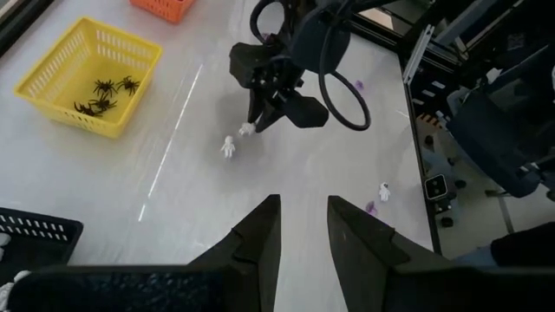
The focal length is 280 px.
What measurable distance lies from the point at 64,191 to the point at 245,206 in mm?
222

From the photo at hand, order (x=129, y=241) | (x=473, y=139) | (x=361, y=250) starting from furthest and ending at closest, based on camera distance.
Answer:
(x=473, y=139) > (x=129, y=241) > (x=361, y=250)

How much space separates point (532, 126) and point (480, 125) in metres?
0.480

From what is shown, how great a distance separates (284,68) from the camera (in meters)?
0.370

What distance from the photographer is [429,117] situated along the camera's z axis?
2.102m

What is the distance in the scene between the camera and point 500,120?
152.0cm

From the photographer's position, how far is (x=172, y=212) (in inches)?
14.34

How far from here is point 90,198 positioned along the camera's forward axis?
13.21 inches

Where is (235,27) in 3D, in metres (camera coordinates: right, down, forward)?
(-0.091, -0.267, 0.568)

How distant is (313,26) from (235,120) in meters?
0.222

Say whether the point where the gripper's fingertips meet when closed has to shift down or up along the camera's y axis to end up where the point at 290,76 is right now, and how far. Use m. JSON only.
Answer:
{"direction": "up", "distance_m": 0.129}

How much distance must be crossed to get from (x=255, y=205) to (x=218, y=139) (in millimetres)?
118

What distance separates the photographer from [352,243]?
0.257 ft

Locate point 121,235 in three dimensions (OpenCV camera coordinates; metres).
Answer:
(-0.188, 0.091, 0.331)

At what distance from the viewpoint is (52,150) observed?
13.51 inches

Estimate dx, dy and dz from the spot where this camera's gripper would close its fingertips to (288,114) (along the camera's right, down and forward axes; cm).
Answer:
(0.1, -7.7, 26.3)

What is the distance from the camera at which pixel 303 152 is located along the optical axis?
1.607 ft

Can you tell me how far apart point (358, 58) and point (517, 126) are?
1439 millimetres

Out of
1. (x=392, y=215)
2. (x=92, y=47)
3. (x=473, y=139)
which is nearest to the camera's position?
(x=92, y=47)

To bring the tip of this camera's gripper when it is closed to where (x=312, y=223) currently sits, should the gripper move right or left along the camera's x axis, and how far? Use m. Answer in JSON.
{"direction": "right", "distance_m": 0.040}

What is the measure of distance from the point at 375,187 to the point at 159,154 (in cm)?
37.3

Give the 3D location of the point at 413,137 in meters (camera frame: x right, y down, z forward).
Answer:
(0.300, -0.048, 0.630)

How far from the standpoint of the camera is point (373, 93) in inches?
25.45

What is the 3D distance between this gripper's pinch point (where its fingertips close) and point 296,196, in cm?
33.8

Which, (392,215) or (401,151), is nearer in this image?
(392,215)

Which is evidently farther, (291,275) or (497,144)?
(497,144)

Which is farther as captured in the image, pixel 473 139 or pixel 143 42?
pixel 473 139
